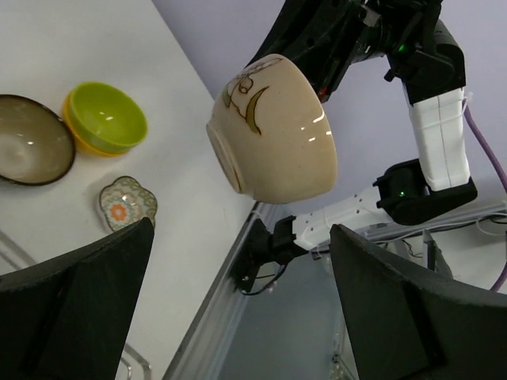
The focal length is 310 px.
From the fingertips, the distance to the lime-green bowl near (106, 118) comes to 418 mm.
Projected onto the approach axis, the distance from the fingertips to the scalloped patterned bowl near (125, 202) comes to 220 mm.
For the fingers to line up with the brown bowl near (37, 146), the hand should shift 282 mm to the left.
Looking down the gripper's axis, the fingertips are behind the dish rack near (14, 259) by 83 mm.
Measured against the claw, the scalloped patterned bowl near (125, 202) lies left.
